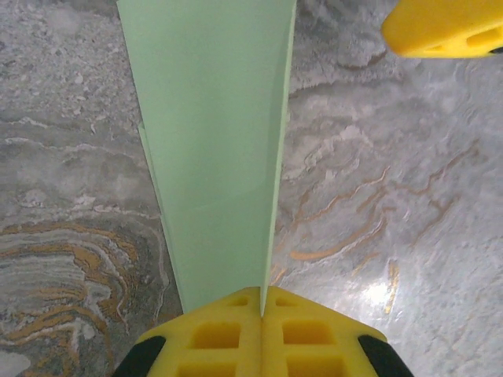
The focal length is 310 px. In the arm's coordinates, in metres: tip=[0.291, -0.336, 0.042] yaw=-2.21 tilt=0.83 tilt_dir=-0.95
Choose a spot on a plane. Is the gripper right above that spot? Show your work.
Plane: at (212, 142)
Spot straight below the gripper: (239, 303)
Offset right in the image ≈ -0.014 m
Offset up in the image ≈ 0.063 m
Image right, in the arm's axes = (cos(yaw), sin(yaw)) = (cos(-2.21), sin(-2.21)) = (-0.597, -0.803)
Image up, in the arm's axes = (-sin(yaw), cos(yaw)) = (0.803, -0.597)
Move = offset right × image right + offset up × image up = -0.014 × (-0.597, -0.803) + 0.063 × (0.803, -0.597) = (0.059, -0.026) m
Goal = tip + move = (0.291, -0.336) + (0.059, -0.026) = (0.350, -0.362) m
Distance to move = √(0.059² + (-0.026)²) = 0.064 m
Lined up (within 0.02 m)? 0.064 ≥ 0.02, so no
